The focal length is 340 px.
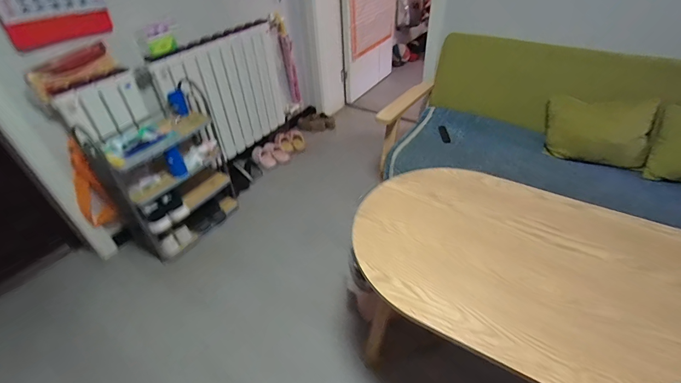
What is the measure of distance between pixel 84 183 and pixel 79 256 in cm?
53.2

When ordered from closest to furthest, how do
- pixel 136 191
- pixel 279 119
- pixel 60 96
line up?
1. pixel 60 96
2. pixel 136 191
3. pixel 279 119

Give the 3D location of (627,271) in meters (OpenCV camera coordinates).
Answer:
(0.688, 0.193, 0.811)

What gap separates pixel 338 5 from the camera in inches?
97.83

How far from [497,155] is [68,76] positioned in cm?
185.6

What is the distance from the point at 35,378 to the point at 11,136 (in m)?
1.112

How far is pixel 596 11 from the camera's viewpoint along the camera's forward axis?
42.55 inches

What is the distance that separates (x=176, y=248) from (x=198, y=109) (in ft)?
2.316

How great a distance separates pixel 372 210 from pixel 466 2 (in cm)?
129.9

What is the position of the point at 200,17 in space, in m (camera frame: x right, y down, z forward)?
(-0.874, -1.085, 2.101)

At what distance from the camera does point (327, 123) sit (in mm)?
2520

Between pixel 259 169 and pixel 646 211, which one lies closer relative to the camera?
pixel 646 211

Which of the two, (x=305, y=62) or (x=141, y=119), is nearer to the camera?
(x=141, y=119)

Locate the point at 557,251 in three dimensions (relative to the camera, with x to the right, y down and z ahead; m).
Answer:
(0.563, 0.156, 0.876)

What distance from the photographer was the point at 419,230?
95.1cm

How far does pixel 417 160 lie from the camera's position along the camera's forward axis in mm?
1631

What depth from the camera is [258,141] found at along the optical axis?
233.4cm

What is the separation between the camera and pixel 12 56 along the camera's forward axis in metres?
1.197

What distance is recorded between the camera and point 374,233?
956mm

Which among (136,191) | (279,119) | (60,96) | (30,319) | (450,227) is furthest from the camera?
(279,119)

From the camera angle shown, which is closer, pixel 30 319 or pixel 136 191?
pixel 136 191

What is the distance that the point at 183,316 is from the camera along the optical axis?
1544mm

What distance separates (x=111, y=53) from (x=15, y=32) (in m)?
0.304
